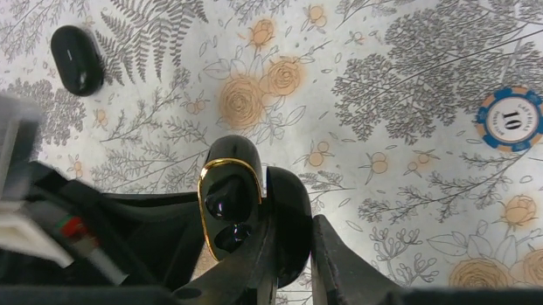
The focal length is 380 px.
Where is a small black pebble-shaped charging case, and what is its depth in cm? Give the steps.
Position in the image: (73, 46)
Opposite edges: (65, 26), (89, 95)
Size in the image = √((89 - 65)² + (95 - 26)²) = 73 px
Real size ≈ 6.5 cm
Distance from the camera = focal length · real size / size in the image = 380 · 6.5 / 73 = 33.8 cm
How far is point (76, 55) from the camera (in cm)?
33.8
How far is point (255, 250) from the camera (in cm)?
10.2
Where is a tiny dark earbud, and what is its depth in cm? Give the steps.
Position in the image: (229, 202)
Opposite edges: (208, 189), (252, 207)
Size in the image = √((252 - 208)² + (207 - 189)²) = 48 px
Real size ≈ 1.7 cm
Distance from the camera = focal length · real size / size in the image = 380 · 1.7 / 48 = 13.5 cm
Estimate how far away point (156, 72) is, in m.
0.33
